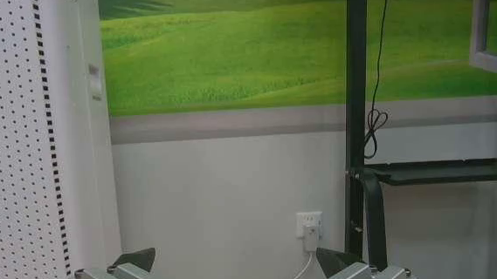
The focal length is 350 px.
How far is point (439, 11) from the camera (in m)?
1.046
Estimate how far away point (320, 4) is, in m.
1.027
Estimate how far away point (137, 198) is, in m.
1.099
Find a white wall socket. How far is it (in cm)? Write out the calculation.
Pixel: (306, 218)
Edges: (296, 224), (321, 224)
Size in the image = 321 - 296 = 25 px
Real size ~ 8.2 cm
Distance from the camera = focal length * real size / size in the image = 350 * 8.2 / 25 = 114.8 cm
